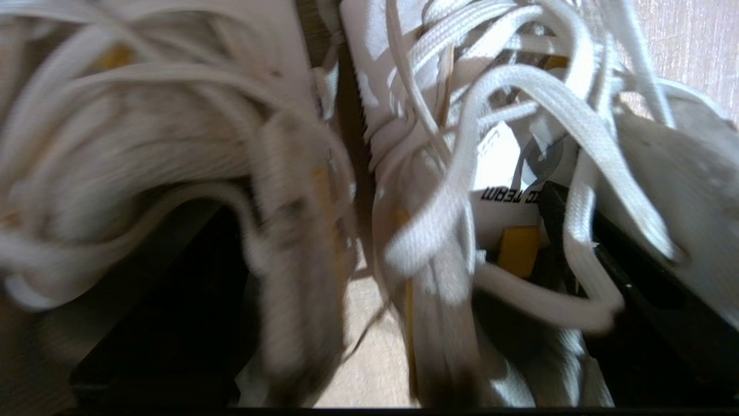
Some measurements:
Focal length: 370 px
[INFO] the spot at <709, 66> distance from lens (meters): 0.171
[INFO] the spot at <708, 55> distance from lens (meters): 0.170
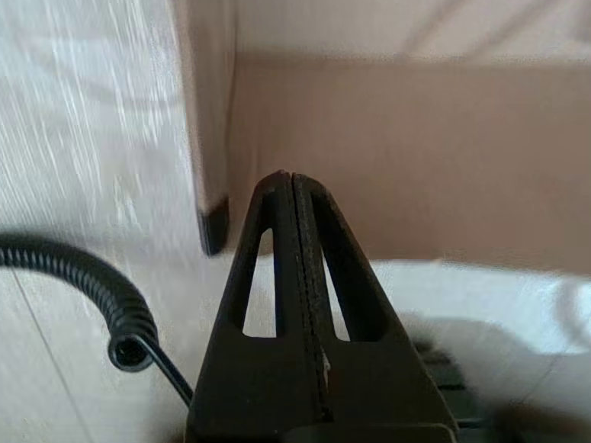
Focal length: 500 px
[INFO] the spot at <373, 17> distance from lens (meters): 0.234
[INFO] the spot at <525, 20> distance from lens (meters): 0.234
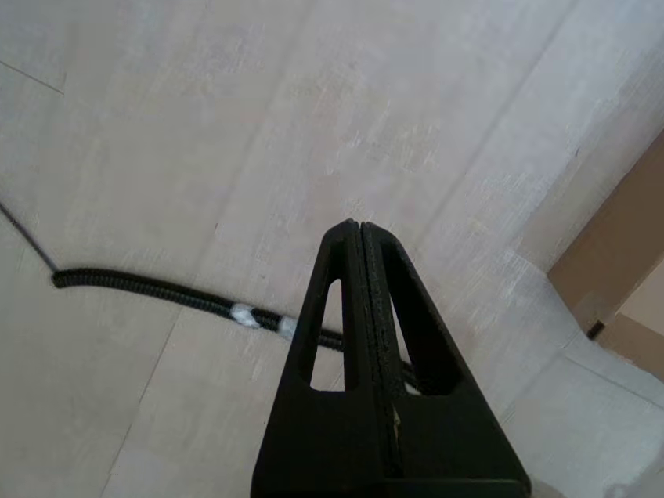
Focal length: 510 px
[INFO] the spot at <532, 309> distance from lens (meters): 0.555
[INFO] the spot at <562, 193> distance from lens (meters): 0.505
